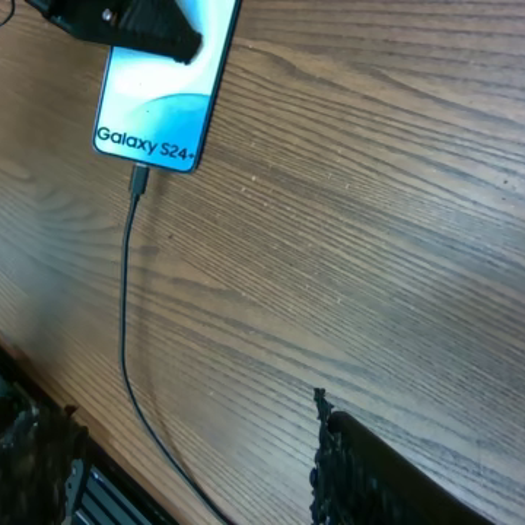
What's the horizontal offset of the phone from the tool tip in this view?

1.2 inches to the left.

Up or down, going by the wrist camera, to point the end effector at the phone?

Up.

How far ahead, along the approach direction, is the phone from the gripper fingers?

11.7 inches.

